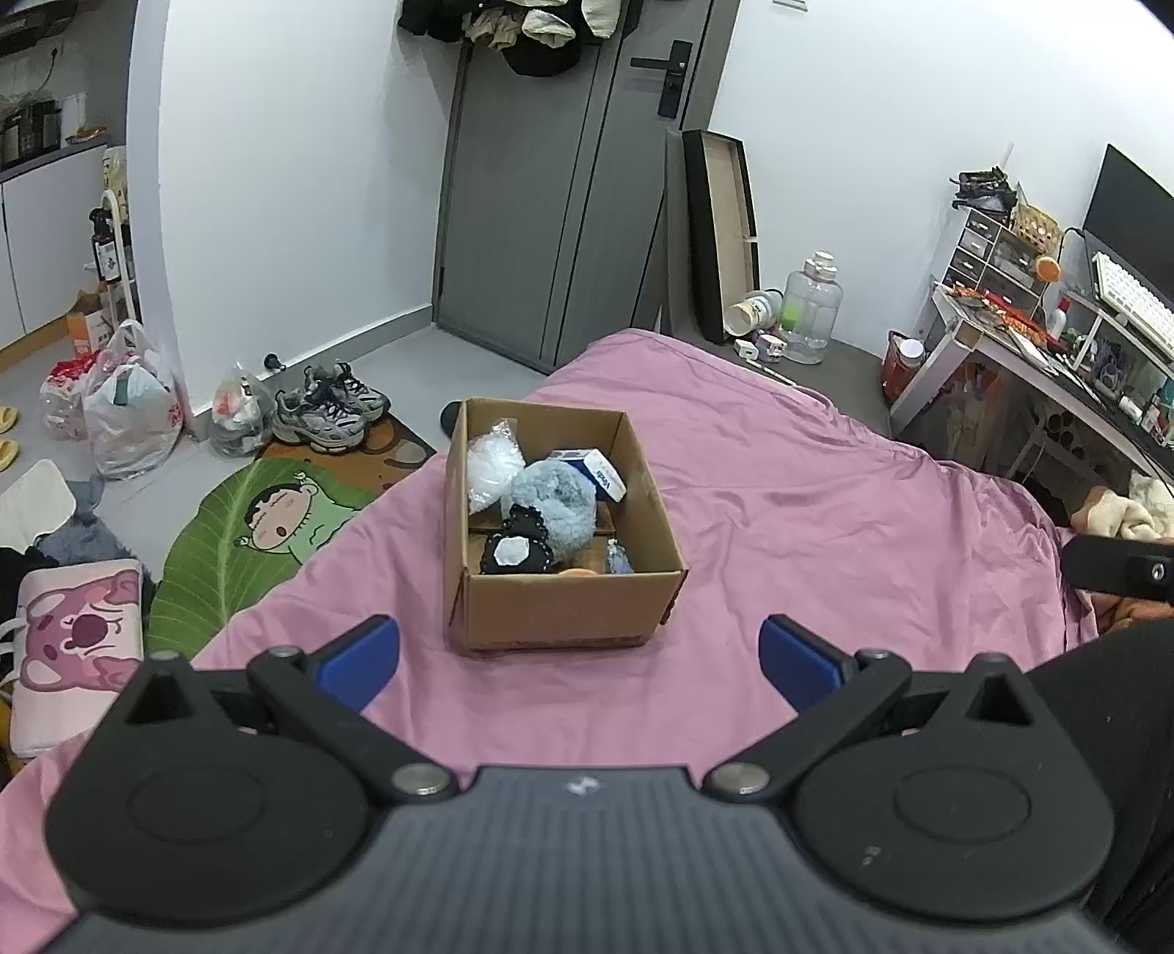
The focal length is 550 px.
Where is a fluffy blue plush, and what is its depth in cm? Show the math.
Position in the image: (552, 488)
Endpoints: (517, 476), (592, 534)
Span in pixels = √((592 − 517)² + (534 − 476)²) = 95 px
Actual span ≈ 8.0 cm
Distance from the camera = focal length × actual span ÷ span in pixels = 550 × 8.0 ÷ 95 = 46.3 cm
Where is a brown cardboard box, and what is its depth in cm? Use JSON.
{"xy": [527, 610], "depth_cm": 37.7}
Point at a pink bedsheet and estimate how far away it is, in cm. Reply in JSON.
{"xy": [797, 511], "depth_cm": 60.4}
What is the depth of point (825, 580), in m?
0.518
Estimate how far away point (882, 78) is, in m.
0.821
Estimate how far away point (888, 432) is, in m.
0.888
